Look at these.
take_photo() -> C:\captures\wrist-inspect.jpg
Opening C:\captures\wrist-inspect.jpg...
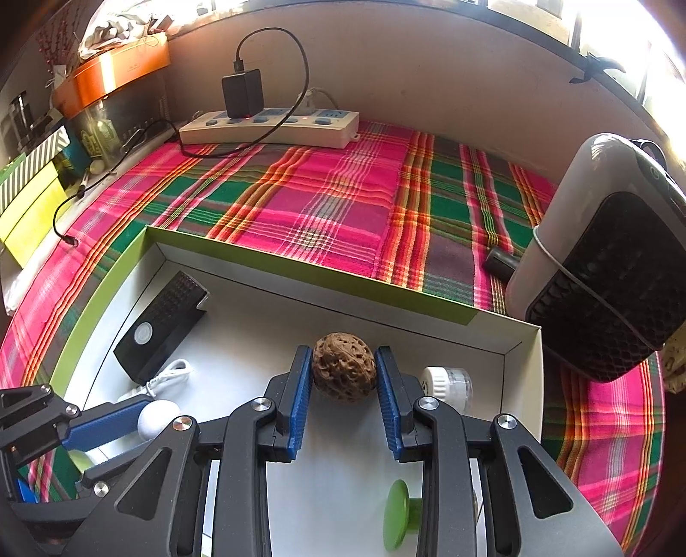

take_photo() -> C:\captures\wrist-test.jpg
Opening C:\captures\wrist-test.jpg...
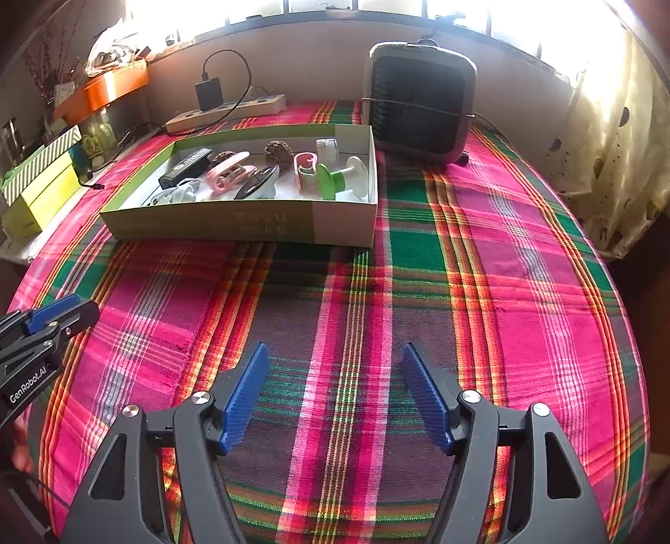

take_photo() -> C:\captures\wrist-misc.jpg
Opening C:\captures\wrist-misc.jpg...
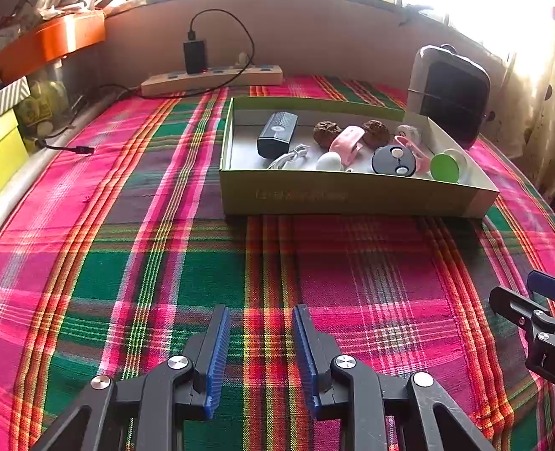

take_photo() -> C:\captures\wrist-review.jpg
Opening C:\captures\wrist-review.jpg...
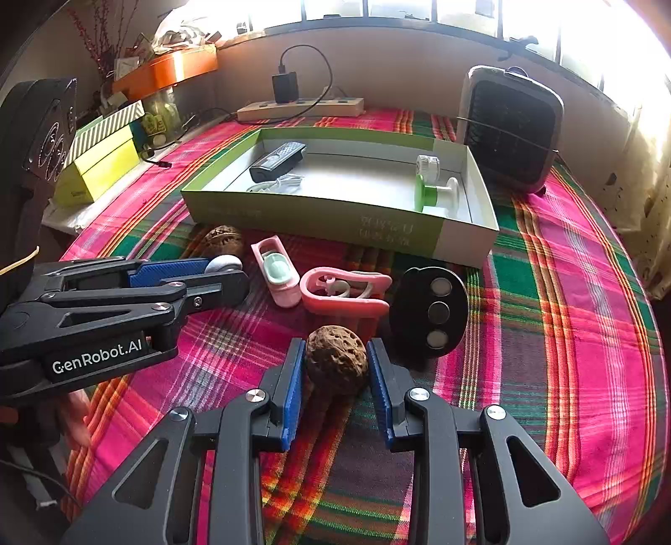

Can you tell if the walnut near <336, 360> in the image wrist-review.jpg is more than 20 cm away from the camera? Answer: no
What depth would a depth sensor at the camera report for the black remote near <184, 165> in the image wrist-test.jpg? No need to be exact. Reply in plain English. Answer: The camera is separated from the black remote near <184, 165> in the image wrist-test.jpg by 21 cm.
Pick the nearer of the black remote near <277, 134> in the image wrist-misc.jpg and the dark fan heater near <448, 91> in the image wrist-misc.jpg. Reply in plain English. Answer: Weighing the black remote near <277, 134> in the image wrist-misc.jpg against the dark fan heater near <448, 91> in the image wrist-misc.jpg for camera distance, the nearer is the black remote.
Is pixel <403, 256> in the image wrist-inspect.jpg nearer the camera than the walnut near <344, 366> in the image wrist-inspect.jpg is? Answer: no
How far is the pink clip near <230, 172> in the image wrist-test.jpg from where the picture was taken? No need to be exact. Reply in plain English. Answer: The distance from the camera to the pink clip near <230, 172> in the image wrist-test.jpg is 21 cm.
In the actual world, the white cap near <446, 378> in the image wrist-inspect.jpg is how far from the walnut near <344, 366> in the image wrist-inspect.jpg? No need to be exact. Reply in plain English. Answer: Straight-line distance, the white cap near <446, 378> in the image wrist-inspect.jpg to the walnut near <344, 366> in the image wrist-inspect.jpg: 4 cm.
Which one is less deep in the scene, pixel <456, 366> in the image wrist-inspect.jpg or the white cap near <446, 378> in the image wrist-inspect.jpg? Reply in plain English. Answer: Of pixel <456, 366> in the image wrist-inspect.jpg and the white cap near <446, 378> in the image wrist-inspect.jpg, nearest the camera position is the white cap near <446, 378> in the image wrist-inspect.jpg.
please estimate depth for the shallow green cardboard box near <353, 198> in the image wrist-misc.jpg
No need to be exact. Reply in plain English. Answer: The distance from the camera to the shallow green cardboard box near <353, 198> in the image wrist-misc.jpg is 17 cm.
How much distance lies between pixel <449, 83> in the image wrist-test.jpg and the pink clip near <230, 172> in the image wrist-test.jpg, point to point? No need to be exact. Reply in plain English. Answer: A straight line from pixel <449, 83> in the image wrist-test.jpg to the pink clip near <230, 172> in the image wrist-test.jpg would be 22 cm long.
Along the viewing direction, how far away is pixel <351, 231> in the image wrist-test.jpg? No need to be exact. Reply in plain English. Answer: Measured from the camera, pixel <351, 231> in the image wrist-test.jpg is 16 cm away.
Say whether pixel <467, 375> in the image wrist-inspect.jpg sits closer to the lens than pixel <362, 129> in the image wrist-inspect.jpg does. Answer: yes
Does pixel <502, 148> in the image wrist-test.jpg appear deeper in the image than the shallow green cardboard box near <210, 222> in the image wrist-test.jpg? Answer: yes
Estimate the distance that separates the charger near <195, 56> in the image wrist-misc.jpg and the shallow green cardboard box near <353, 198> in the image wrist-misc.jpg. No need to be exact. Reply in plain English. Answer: The charger near <195, 56> in the image wrist-misc.jpg and the shallow green cardboard box near <353, 198> in the image wrist-misc.jpg are 40 cm apart.
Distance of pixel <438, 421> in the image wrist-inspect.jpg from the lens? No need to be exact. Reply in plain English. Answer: Pixel <438, 421> in the image wrist-inspect.jpg has a depth from the camera of 7 cm.
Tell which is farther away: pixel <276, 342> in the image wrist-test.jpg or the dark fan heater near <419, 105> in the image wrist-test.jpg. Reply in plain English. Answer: From the camera's viewpoint, the farther of pixel <276, 342> in the image wrist-test.jpg and the dark fan heater near <419, 105> in the image wrist-test.jpg is the dark fan heater near <419, 105> in the image wrist-test.jpg.
